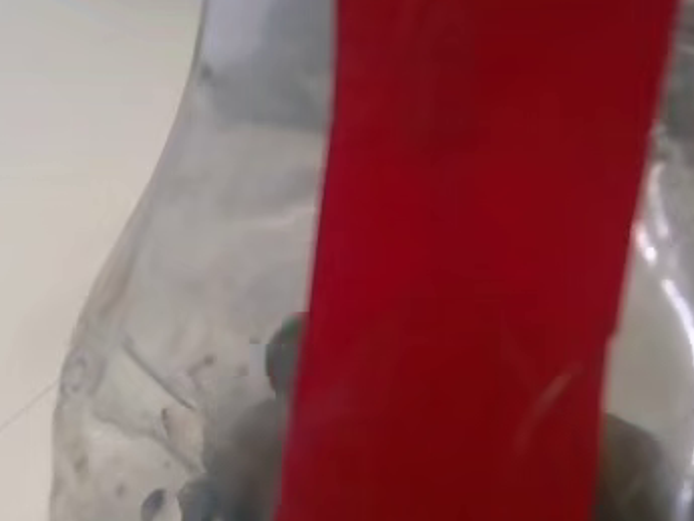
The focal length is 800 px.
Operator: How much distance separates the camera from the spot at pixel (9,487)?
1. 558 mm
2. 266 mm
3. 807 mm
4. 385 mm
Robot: 2. 266 mm
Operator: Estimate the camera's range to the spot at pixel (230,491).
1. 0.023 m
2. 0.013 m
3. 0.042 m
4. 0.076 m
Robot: 4. 0.076 m
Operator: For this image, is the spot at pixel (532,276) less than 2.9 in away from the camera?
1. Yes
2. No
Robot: 2. No
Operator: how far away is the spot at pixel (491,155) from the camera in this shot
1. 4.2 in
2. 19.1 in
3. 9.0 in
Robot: 1. 4.2 in
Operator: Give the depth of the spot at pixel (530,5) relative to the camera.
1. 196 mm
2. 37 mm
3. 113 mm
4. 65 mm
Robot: 3. 113 mm
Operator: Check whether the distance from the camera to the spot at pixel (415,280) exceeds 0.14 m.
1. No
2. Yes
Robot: 1. No
